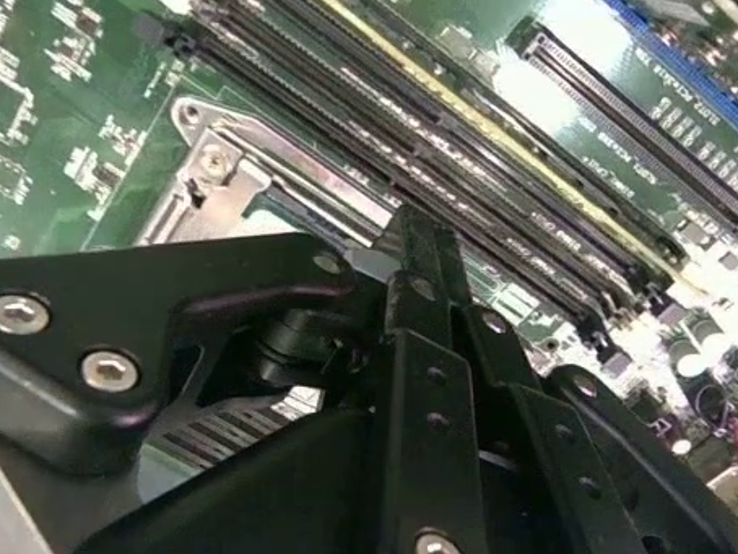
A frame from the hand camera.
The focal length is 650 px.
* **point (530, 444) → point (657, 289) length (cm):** 10.5
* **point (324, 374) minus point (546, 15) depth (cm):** -4.6
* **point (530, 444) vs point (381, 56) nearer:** point (530, 444)
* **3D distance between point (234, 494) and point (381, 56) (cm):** 12.5
